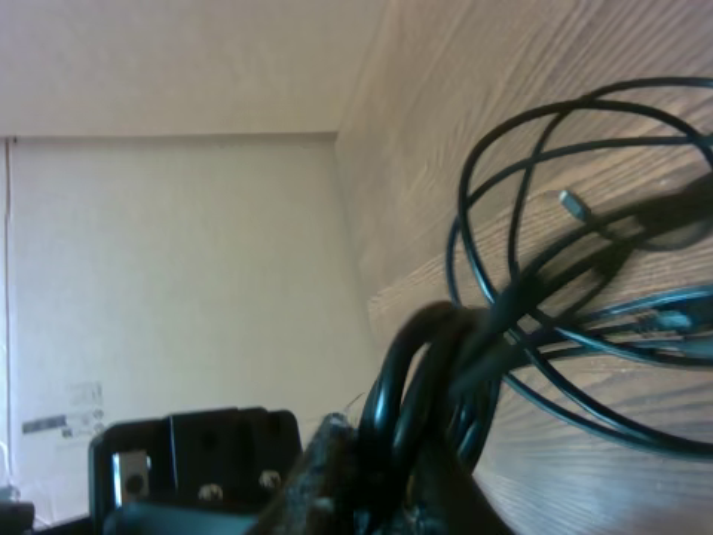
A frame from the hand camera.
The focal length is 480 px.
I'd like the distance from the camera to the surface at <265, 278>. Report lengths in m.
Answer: around 1.050 metres
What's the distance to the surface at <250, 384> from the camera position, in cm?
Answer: around 99.7 centimetres
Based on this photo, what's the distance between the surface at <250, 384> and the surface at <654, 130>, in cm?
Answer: around 87.5 centimetres
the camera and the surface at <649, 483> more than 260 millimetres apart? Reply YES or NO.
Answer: YES
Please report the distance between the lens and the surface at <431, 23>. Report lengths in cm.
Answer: around 56.8 centimetres
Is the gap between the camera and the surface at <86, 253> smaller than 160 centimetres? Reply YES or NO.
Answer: YES
